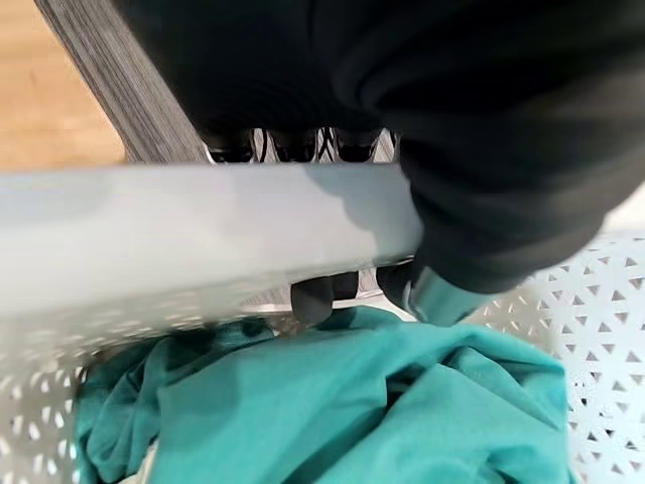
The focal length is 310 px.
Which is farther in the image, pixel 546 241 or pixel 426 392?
pixel 426 392

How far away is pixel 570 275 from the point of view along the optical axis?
19.9cm

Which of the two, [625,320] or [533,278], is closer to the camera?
[625,320]

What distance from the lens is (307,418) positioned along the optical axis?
4.18 inches

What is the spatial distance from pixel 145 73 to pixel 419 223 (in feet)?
2.955

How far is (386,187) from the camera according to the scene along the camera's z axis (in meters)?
0.076

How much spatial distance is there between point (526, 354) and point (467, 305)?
9.2 cm

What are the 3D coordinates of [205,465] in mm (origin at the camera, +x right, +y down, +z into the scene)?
(-37, 62, 95)

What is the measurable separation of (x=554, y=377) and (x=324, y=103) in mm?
172

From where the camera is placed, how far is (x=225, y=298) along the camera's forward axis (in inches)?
3.37

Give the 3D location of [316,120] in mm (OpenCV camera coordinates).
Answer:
(-3, -32, 72)

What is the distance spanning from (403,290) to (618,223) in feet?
0.264

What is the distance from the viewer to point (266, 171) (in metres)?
0.067

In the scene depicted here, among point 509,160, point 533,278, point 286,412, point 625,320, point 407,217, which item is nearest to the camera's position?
point 509,160

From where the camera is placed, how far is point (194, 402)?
0.104m

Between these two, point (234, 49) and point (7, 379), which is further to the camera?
point (7, 379)

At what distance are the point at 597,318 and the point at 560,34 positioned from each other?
0.207 metres

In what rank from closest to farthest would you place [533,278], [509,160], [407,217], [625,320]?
[509,160] < [407,217] < [625,320] < [533,278]

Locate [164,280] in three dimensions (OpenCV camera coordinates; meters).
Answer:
(-0.032, 0.004, 0.061)

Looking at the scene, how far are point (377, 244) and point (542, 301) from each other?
0.193 m

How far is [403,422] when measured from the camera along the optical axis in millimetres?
108

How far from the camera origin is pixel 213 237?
0.203 ft

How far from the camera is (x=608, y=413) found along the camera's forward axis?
17.9cm
